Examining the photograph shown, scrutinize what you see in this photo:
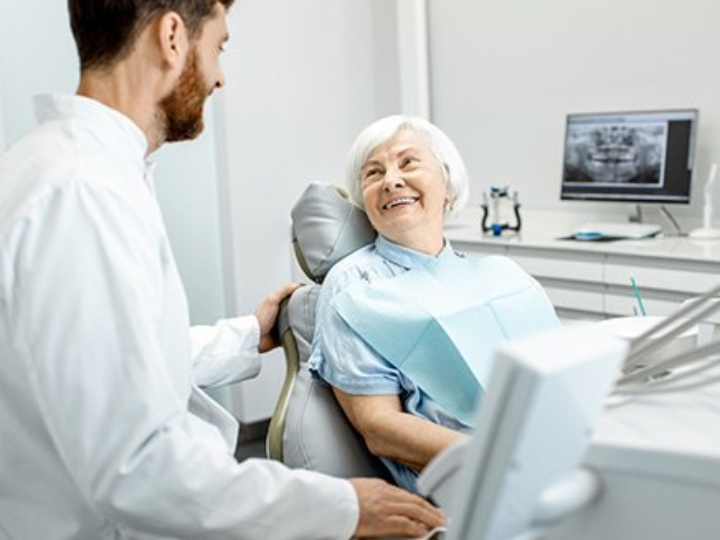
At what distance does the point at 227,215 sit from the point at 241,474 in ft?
9.97

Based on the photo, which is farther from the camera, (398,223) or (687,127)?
(687,127)

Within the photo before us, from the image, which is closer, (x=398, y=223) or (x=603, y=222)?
(x=398, y=223)

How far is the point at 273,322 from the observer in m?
2.01

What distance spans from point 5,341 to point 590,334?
2.73 ft

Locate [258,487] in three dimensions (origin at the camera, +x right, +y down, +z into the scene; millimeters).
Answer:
(-125, 270, 1181)

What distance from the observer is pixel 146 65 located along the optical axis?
53.9 inches

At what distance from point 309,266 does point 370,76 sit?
2875 millimetres

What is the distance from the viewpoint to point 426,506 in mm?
1254

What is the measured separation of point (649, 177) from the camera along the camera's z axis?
390 cm

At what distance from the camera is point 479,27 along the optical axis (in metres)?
4.67

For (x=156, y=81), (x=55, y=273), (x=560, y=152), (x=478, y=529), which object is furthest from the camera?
(x=560, y=152)

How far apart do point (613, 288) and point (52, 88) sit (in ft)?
7.60

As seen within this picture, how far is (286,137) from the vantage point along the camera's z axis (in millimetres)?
4290

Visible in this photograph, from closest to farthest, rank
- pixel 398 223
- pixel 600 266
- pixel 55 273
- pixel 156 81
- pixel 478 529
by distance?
pixel 478 529 → pixel 55 273 → pixel 156 81 → pixel 398 223 → pixel 600 266

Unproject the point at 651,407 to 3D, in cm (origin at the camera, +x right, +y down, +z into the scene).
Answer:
(23, 11, 75)

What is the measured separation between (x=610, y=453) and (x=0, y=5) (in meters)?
3.46

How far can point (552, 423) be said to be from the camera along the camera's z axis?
1.98 ft

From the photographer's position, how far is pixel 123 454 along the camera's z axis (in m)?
1.12

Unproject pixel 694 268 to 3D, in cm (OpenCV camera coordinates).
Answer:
(121, -1, 339)

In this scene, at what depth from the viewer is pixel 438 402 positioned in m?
1.79

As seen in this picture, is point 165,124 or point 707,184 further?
point 707,184

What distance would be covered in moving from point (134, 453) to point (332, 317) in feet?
2.43
